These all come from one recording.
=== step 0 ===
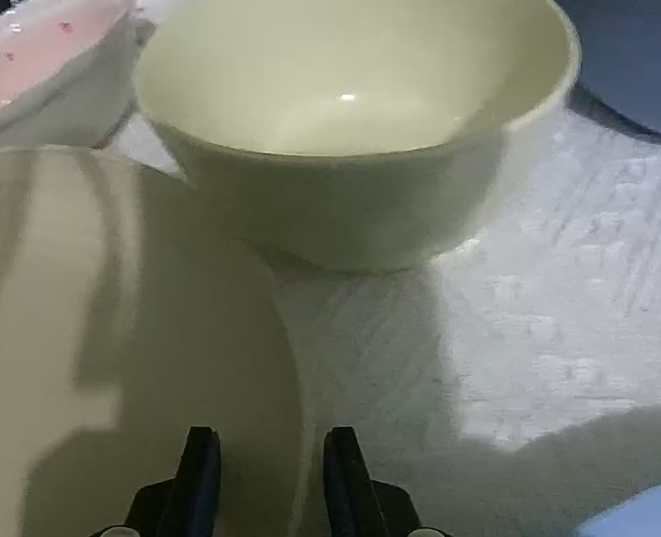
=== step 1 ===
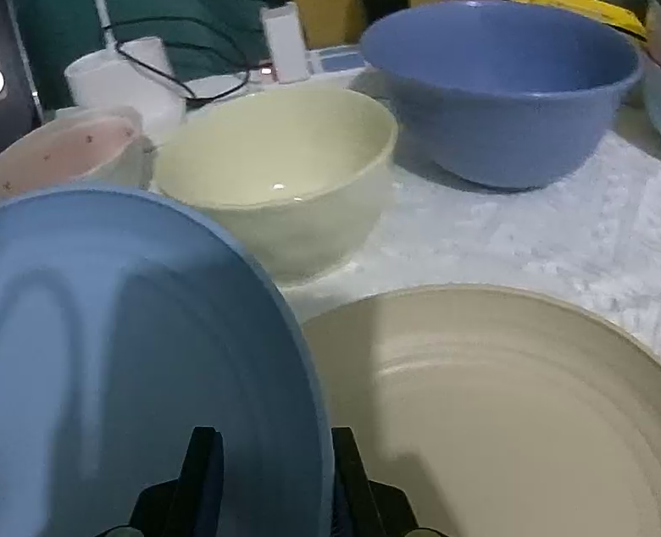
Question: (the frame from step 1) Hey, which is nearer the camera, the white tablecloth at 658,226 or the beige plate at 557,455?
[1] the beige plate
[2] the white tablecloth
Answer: 1

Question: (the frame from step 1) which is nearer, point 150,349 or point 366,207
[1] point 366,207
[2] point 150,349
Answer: 2

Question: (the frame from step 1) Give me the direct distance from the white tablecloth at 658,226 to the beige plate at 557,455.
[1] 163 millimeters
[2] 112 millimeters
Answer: 1

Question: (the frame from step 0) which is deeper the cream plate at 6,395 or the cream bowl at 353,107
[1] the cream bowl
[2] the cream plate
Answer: 1

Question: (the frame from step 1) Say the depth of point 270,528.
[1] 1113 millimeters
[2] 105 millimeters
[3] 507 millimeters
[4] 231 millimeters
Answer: 2

